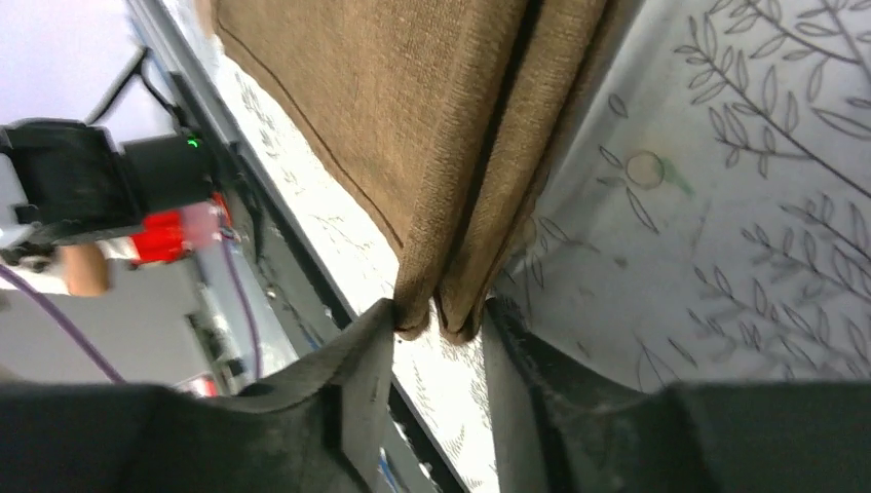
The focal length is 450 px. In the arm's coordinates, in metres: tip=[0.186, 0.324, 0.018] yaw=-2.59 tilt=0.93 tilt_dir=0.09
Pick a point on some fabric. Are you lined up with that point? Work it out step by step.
Fabric: pixel (418, 86)
Going straight down, the gripper lands at: (437, 306)
Error right in the picture ≈ -0.022 m
Error up in the picture ≈ 0.067 m
Picture right, in the arm's axes = (cos(yaw), sin(yaw)) = (cos(-2.59), sin(-2.59)) = (-0.852, -0.524)
Picture up, in the arm's axes = (-sin(yaw), cos(yaw)) = (0.524, -0.852)
Move = error right · picture right + error up · picture up = -0.022 · (-0.852, -0.524) + 0.067 · (0.524, -0.852) = (0.054, -0.046) m
New position = tip + move = (0.186, 0.324) + (0.054, -0.046) = (0.240, 0.278) m
Distance to move = √(0.054² + (-0.046)²) = 0.071 m
Lined up (within 0.02 m)? 0.071 ≥ 0.02, so no
